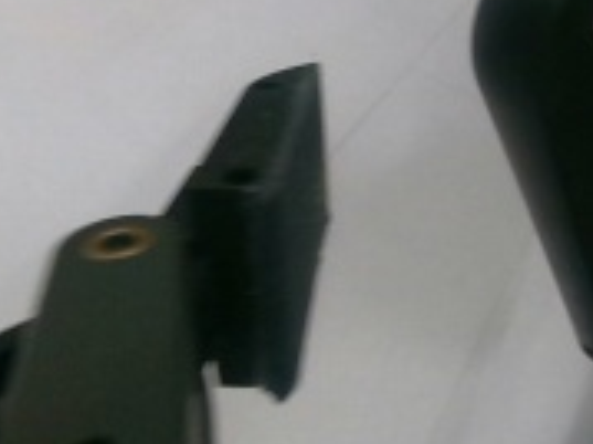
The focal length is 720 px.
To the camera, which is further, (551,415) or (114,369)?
(551,415)

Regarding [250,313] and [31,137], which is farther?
[31,137]

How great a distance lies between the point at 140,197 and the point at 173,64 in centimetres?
8.0

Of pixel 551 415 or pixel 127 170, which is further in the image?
pixel 127 170

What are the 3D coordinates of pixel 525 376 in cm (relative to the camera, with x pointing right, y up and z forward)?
(8.3, -5.6, 25.2)

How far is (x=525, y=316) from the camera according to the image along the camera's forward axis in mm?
267

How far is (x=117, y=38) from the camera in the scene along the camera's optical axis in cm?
34.4

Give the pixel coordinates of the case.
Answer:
(564,87)

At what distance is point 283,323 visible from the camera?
0.09m

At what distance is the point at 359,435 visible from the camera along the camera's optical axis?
0.767ft

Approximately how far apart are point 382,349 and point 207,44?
6.91 inches

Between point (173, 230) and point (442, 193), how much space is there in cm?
23.2

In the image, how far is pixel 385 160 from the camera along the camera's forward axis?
31.2 cm

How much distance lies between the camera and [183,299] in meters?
0.08

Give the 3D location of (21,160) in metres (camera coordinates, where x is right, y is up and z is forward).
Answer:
(-0.101, 0.024, 0.293)

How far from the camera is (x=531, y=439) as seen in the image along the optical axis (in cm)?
23.7

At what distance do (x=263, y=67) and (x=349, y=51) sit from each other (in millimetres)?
46

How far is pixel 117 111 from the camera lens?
0.32m
